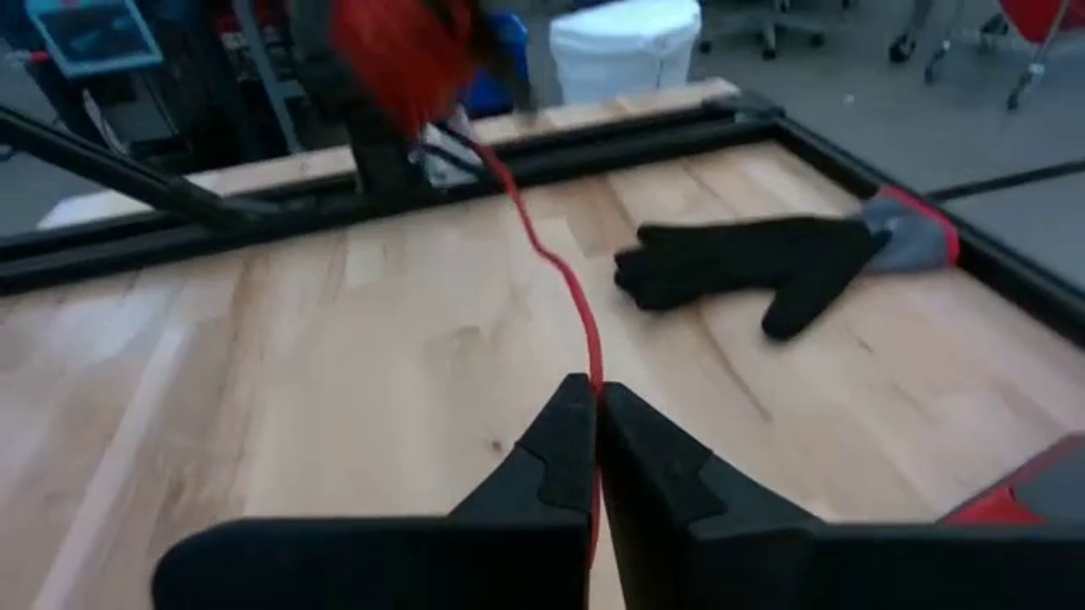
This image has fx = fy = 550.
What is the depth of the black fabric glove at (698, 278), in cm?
34.9
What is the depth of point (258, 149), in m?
2.185
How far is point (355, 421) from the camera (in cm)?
30.8
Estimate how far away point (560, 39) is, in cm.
150.5
